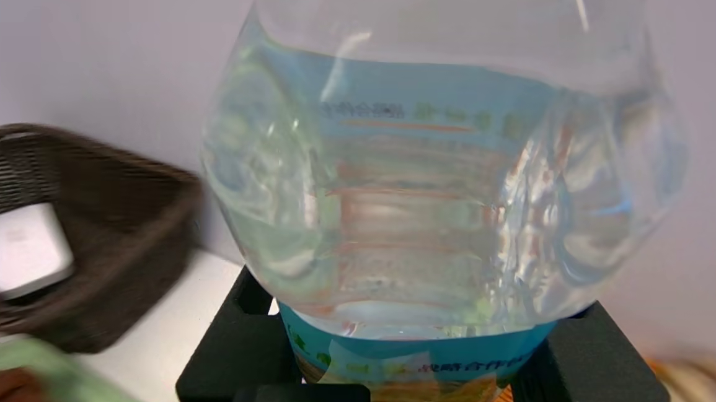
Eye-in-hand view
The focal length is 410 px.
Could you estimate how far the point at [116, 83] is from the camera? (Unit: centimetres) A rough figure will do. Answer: 38 cm
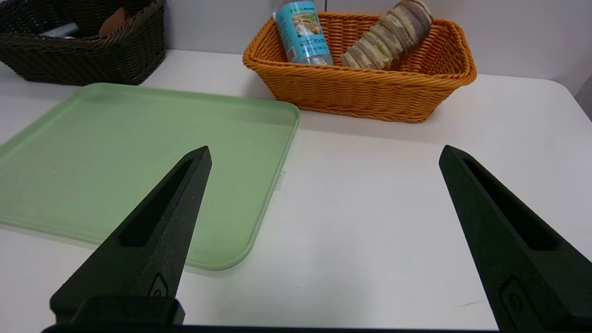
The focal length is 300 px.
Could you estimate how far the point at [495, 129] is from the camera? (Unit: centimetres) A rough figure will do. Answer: 42 cm
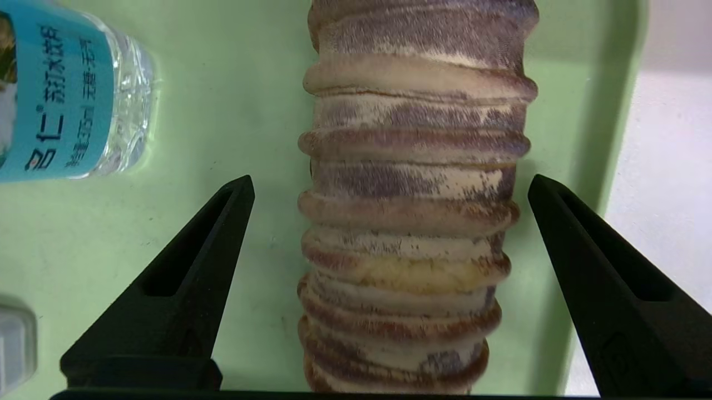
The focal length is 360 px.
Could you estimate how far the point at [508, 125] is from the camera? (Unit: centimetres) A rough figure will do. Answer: 10 cm
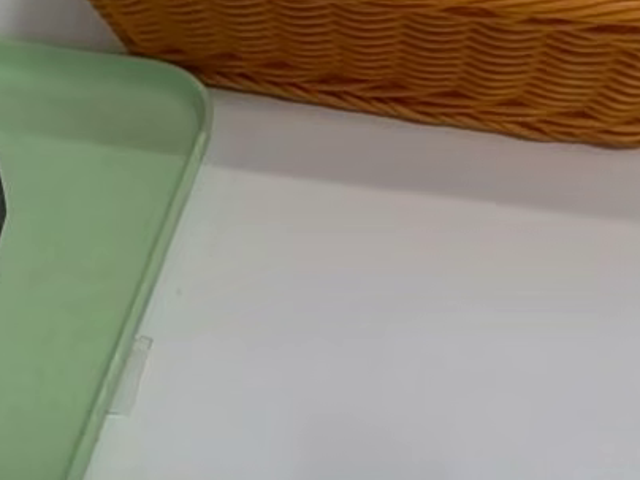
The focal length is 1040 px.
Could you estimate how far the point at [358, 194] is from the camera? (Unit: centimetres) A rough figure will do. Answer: 39 cm
